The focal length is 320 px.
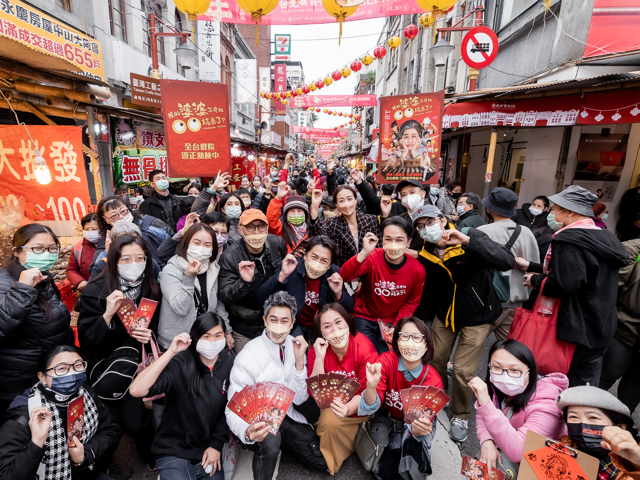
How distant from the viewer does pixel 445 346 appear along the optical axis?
133 inches

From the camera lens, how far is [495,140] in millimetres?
6855

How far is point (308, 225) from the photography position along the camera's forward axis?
500 cm

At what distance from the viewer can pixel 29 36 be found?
15.4 ft

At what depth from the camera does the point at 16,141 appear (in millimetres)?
3830

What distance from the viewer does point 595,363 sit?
116 inches

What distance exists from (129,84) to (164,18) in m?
4.60

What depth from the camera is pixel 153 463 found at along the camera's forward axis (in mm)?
2793

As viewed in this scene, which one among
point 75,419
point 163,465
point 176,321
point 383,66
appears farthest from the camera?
point 383,66

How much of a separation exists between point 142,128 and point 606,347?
11.4m

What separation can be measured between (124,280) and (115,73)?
31.3 ft

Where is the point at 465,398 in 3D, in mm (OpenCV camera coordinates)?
(1413, 1547, 3223)

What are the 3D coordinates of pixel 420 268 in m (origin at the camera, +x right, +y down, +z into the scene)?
(1.01, 0.30, 3.34)

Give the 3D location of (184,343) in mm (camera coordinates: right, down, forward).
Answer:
(-1010, 765, 2311)

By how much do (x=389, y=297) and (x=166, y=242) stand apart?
9.29 ft

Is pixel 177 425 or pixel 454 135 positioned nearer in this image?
pixel 177 425

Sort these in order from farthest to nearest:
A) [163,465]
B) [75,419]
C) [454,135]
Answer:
1. [454,135]
2. [163,465]
3. [75,419]

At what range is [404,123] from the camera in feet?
20.9

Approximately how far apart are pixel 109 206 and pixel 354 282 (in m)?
3.33

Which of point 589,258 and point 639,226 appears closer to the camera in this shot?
point 589,258

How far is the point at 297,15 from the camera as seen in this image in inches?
330

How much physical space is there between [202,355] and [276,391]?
67 centimetres
